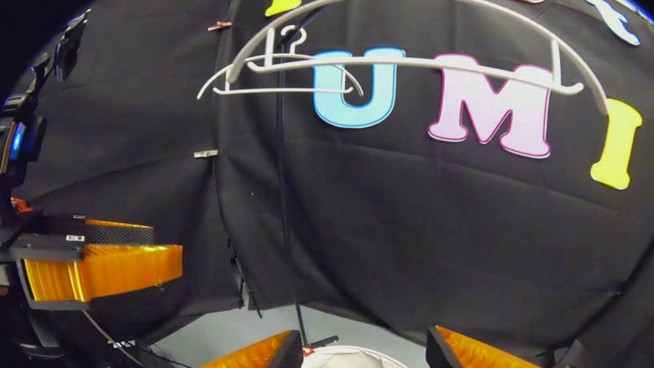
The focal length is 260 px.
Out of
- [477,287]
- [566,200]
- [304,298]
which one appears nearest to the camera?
[566,200]

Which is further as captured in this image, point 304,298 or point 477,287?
point 304,298

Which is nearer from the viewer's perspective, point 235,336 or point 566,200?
point 566,200

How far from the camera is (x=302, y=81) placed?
0.827 meters

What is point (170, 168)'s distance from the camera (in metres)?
0.901

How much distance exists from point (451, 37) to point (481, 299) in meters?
0.958

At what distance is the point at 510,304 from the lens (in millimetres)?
611

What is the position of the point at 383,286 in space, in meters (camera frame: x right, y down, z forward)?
(0.204, 0.428, 0.863)

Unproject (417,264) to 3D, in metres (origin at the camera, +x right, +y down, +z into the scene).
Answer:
(0.296, 0.298, 0.768)

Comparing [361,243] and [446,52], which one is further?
[361,243]

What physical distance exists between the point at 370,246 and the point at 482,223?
1.277 ft

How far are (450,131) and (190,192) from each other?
0.997 meters

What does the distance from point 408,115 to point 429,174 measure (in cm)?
20.0

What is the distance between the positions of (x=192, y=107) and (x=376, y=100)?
741 mm

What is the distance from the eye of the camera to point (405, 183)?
72.7 centimetres

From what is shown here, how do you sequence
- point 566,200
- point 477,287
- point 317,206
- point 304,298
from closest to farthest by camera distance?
point 566,200 → point 477,287 → point 317,206 → point 304,298

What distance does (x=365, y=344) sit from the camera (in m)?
0.898

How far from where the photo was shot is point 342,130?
795 millimetres

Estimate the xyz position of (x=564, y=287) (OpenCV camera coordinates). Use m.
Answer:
(0.764, 0.351, 0.488)

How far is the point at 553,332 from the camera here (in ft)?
1.688

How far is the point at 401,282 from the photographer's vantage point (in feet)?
2.684

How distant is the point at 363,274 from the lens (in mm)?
894

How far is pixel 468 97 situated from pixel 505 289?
69.0 centimetres
